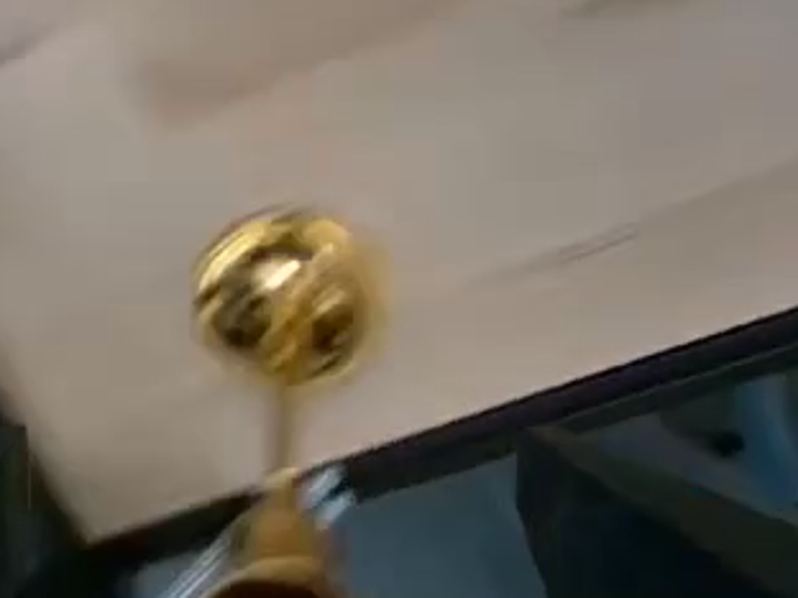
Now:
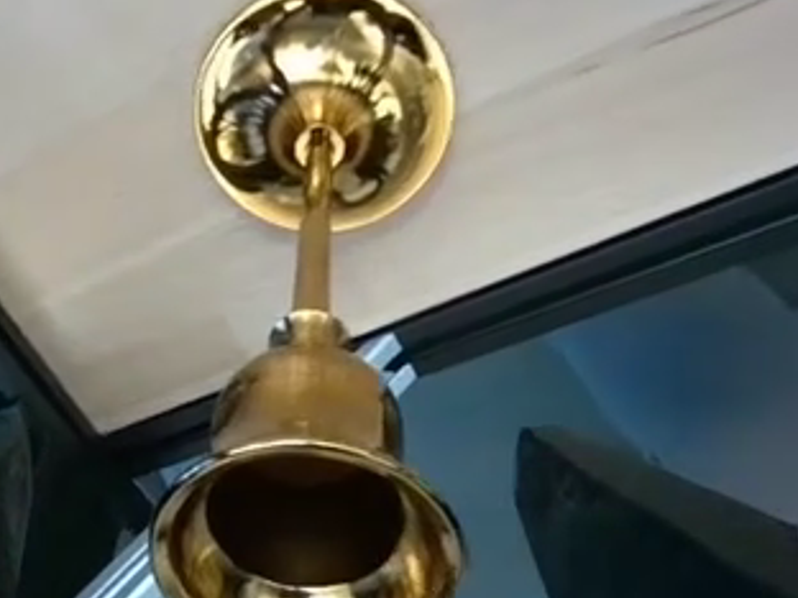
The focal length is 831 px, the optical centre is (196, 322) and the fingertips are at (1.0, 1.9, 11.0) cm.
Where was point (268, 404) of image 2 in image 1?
[260, 545]
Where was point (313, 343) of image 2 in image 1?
[287, 504]
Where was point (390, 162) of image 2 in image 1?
[341, 338]
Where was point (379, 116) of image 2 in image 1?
[334, 307]
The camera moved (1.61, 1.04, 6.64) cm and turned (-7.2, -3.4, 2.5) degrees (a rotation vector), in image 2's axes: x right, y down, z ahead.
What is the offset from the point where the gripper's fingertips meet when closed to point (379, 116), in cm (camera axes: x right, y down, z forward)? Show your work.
Match in image 1: (334, 307)
Lens distortion: small
Without the rotation = (334, 307) rotated by (7.2, 3.4, -2.5) degrees = (384, 194)
Parallax in y = 194 - 116 = 78 px
Pixels from centre = 194 - 322 = -128 px
Depth = (focal length · move down - pixels from centre · move ahead) / parallax = (831 · 1.04 - (-128) · 6.64) / 78 = (864.24 - (-849.92)) / 78 = 1714.16 / 78 = 22.0 cm
Right of the camera = (x - centre x) · depth / focal length = (379 - 196) · 22.0 / 831 = 4.8 cm
Down from the camera = (y - centre y) · depth / focal length = (116 - 322) · 22.0 / 831 = -5.5 cm
From the fingertips = (right, down, depth) - fingertips = (4.8, -5.5, 22.0) - (1.0, 1.9, 11.0) = (3.8, -7.4, 11.0) cm
Would closing now pinch that exact spot? no
